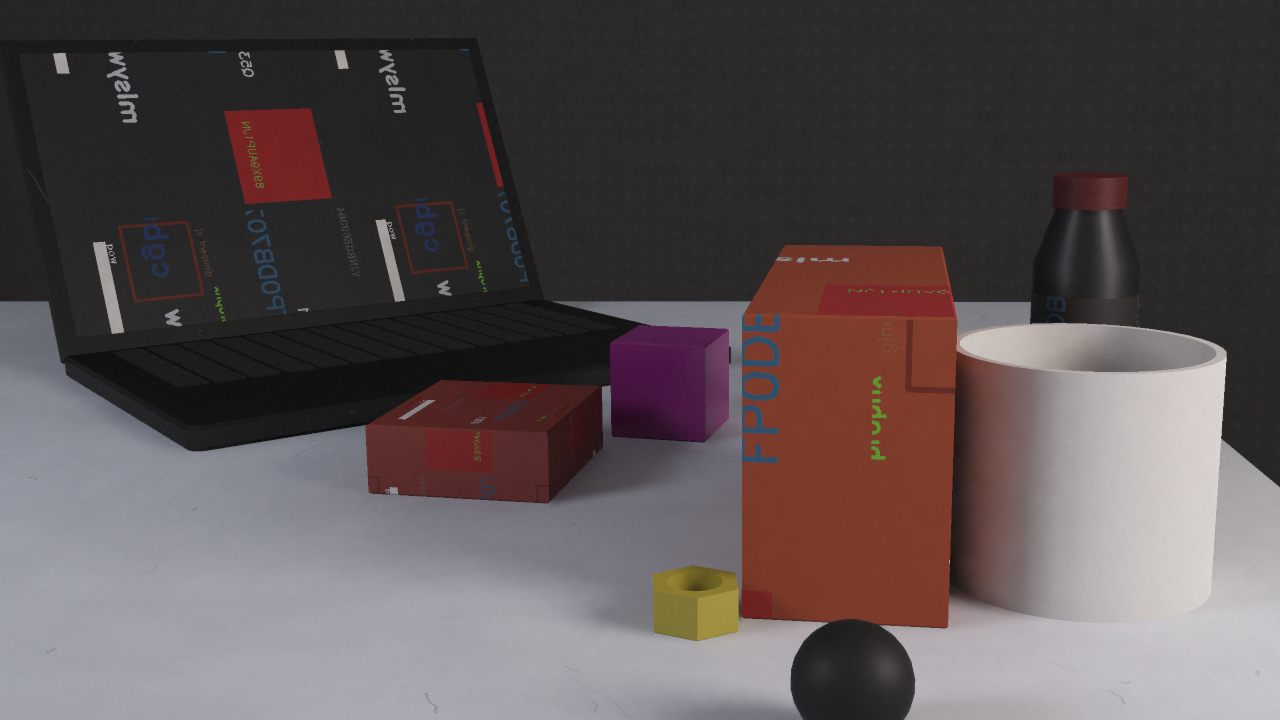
Q1. Can you tell how far the surface at (955, 476) is from the camera, in cm?
A1. 48.8 cm.

Q2. Is the ball seen at (852, 674) less than 50 cm out from the lens? True or false?
A2. True.

Q3. is the nut seen at (695, 603) closer than 20 cm to the camera
True or false?
A3. False.

Q4. distance the ball seen at (852, 674) and the surface at (933, 675)
In cm, please.
A4. 6.5 cm.

